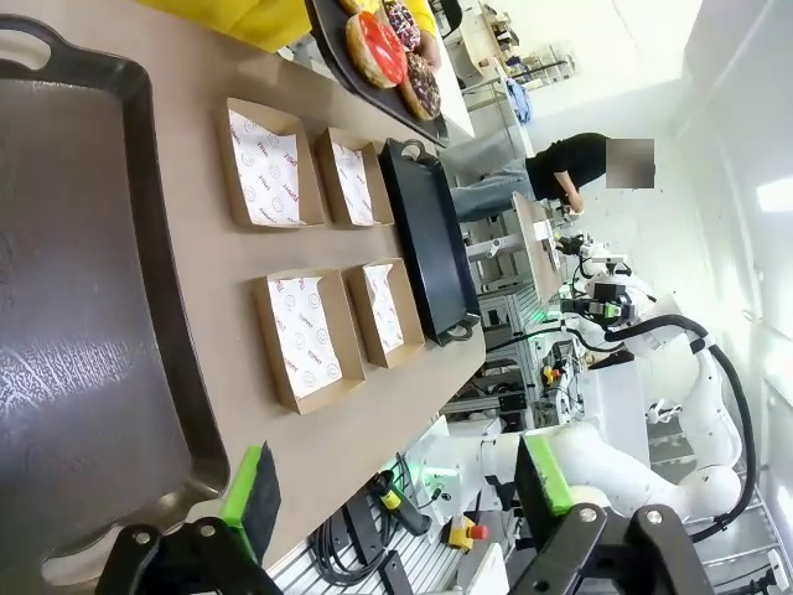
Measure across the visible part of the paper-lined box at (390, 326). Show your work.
Actual size: about 15.2 cm
Endpoints: (373, 262), (400, 362)
Size in the image = sqrt((400 - 373)^2 + (362 - 262)^2) = 104 px
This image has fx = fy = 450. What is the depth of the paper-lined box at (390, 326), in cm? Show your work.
Depth = focal length * actual size / size in the image = 450 * 15.2 / 104 = 65.8 cm
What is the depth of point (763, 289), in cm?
256.4
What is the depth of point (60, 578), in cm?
19.5
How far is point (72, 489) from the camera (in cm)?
23.2
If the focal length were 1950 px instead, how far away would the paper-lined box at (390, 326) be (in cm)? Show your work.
Depth = focal length * actual size / size in the image = 1950 * 15.2 / 104 = 285.0 cm
